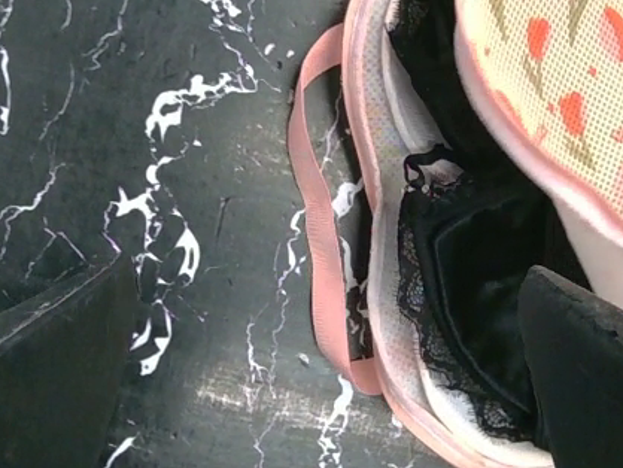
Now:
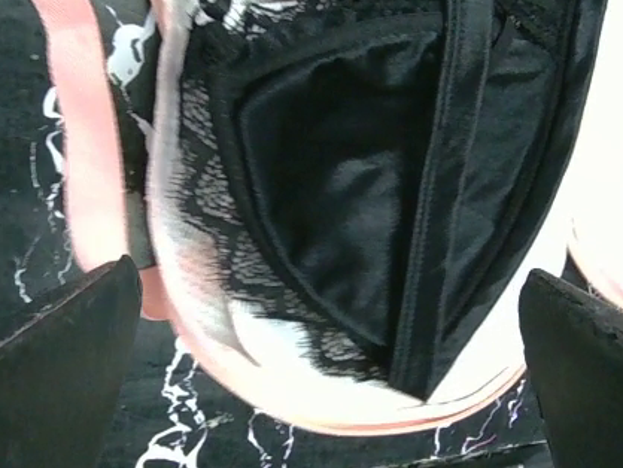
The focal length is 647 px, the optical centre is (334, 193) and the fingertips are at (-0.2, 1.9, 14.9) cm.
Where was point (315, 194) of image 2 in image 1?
[472, 302]
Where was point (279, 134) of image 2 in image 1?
[453, 258]
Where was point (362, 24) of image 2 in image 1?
[498, 189]
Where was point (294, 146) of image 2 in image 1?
[460, 268]
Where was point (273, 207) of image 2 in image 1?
[451, 307]
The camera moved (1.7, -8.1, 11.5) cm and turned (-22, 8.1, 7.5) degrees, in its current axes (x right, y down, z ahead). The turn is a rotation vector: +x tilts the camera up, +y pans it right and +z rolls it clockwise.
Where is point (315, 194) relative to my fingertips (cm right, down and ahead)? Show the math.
Same point in image 1: (472, 302)
Lens distortion: small
With the camera's turn undone = (472, 302) rotated by (22, -8.1, -7.5) degrees = (375, 38)
Parallax in y = 38 - 194 = -156 px
Pixels from centre = 38 - 193 = -155 px
Depth = (focal length × move down - pixels from centre × move ahead) / parallax = (647 × (-8.1) - (-155) × 11.5) / (-156) = (-5240.7 - (-1782.5)) / (-156) = -3458.2 / (-156) = 22.2 cm
Right of the camera = (x - centre x) × depth / focal length = (315 - 334) × 22.2 / 647 = -0.7 cm
Down from the camera = (y - centre y) × depth / focal length = (194 - 193) × 22.2 / 647 = 0.0 cm
Offset = (right, down, depth) - fingertips = (-0.7, 0.0, 22.2) - (-0.2, 1.9, 14.9) = (-0.5, -1.9, 7.3) cm
Between the fingers? no
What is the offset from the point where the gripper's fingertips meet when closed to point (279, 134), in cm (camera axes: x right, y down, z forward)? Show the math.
Same point in image 1: (453, 258)
Lens distortion: small
With the camera's turn undone = (453, 258) rotated by (22, -8.1, -7.5) degrees = (353, -5)
Parallax in y = -5 - 134 = -139 px
Pixels from centre = -5 - 193 = -198 px
Depth = (focal length × move down - pixels from centre × move ahead) / parallax = (647 × (-8.1) - (-198) × 11.5) / (-139) = (-5240.7 - (-2277)) / (-139) = -2963.7 / (-139) = 21.3 cm
Right of the camera = (x - centre x) × depth / focal length = (279 - 334) × 21.3 / 647 = -1.8 cm
Down from the camera = (y - centre y) × depth / focal length = (134 - 193) × 21.3 / 647 = -1.9 cm
Offset = (right, down, depth) - fingertips = (-1.8, -1.9, 21.3) - (-0.2, 1.9, 14.9) = (-1.6, -3.8, 6.4) cm
Between the fingers? no
